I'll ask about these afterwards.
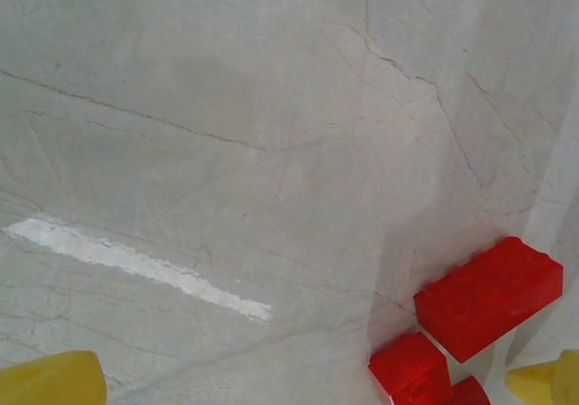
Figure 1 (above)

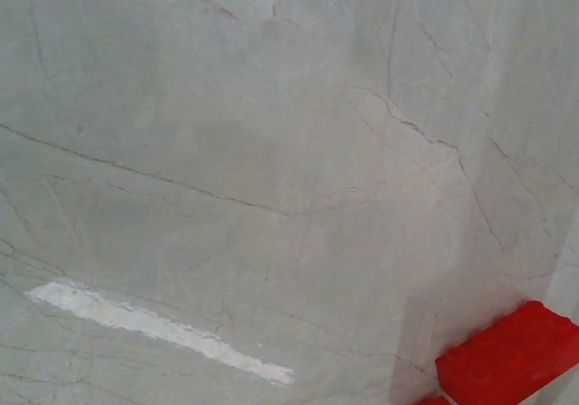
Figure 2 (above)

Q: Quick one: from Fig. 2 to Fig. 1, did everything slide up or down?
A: up
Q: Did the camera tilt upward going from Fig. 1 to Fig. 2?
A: yes
